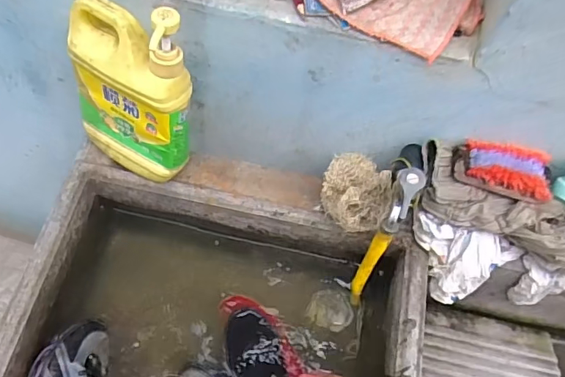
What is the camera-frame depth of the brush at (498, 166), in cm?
56.3
